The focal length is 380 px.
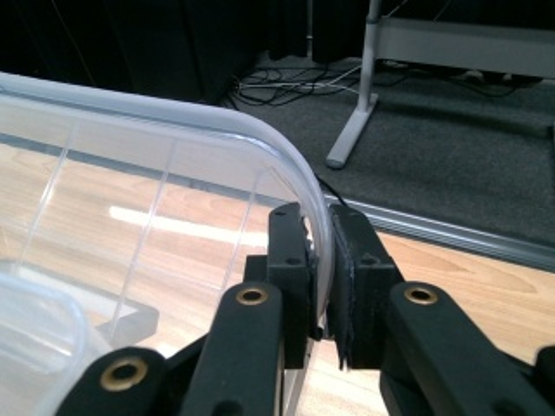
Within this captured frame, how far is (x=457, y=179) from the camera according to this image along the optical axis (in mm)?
1291

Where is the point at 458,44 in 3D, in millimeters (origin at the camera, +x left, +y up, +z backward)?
(-629, 569, -1289)

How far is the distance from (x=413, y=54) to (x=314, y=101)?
1.531ft

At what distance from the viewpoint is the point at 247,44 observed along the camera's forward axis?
1.820 metres

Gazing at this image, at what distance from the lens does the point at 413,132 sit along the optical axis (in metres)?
1.488

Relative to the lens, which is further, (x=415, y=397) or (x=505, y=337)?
(x=505, y=337)

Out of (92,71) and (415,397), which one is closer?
(415,397)

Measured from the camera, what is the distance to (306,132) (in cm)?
153.0

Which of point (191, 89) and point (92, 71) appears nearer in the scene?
point (92, 71)

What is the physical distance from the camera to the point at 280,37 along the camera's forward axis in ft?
6.294

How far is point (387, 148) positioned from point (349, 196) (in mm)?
306

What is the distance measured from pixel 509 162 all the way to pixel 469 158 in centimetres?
13.5

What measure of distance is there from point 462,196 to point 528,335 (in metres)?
1.081

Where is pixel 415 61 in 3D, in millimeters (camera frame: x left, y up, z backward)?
(-512, 545, -1386)

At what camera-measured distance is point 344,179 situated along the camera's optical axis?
1328 millimetres

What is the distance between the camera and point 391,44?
1369 mm

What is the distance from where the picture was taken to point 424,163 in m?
1.357

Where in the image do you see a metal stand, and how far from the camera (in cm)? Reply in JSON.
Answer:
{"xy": [470, 40], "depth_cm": 126.6}
